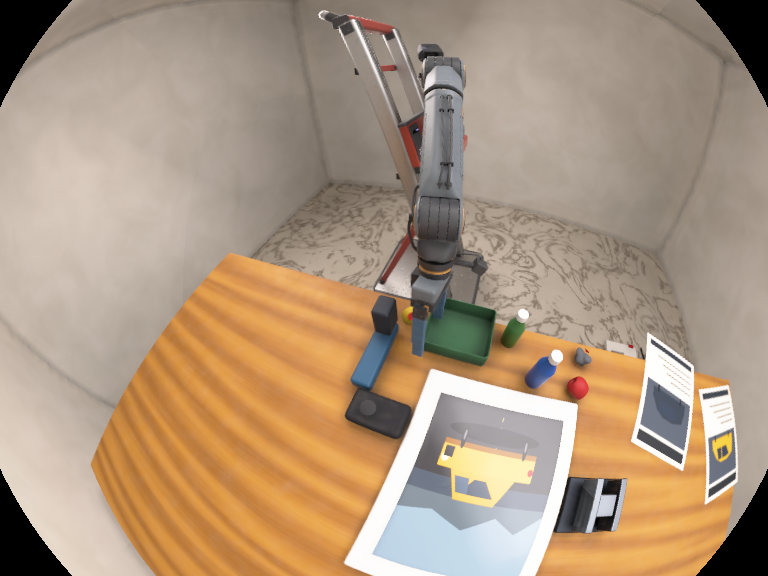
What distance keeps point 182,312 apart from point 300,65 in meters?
2.599

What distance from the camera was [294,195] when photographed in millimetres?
2486

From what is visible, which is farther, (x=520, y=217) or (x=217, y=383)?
(x=520, y=217)

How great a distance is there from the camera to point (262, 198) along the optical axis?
209.2 cm

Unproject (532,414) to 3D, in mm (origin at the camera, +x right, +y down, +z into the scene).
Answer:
(323, 275, 444)

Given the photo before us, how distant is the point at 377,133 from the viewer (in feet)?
7.469

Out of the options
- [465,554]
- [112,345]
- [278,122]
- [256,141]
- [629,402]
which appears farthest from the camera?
[278,122]

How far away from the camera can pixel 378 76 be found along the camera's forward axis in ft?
2.143

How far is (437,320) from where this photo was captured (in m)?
0.646

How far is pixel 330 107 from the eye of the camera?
2193 millimetres

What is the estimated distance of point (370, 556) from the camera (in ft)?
0.947

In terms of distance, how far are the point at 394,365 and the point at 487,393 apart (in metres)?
0.224

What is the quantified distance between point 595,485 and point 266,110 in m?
2.873

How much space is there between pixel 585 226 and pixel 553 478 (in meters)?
2.619

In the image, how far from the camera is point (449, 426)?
1.501 feet

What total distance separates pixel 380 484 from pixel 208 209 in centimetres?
205.8

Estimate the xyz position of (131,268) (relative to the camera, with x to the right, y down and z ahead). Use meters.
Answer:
(-1.655, -0.128, 1.090)

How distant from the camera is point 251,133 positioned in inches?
67.29

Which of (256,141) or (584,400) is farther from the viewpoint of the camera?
(256,141)

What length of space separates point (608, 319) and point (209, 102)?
333.7 centimetres

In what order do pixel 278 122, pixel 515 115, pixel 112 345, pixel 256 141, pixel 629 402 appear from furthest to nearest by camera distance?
pixel 278 122 → pixel 256 141 → pixel 515 115 → pixel 112 345 → pixel 629 402

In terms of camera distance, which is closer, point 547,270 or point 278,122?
point 547,270

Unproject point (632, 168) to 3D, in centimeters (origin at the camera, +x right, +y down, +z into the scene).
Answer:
(225.2, -108.3, 134.3)
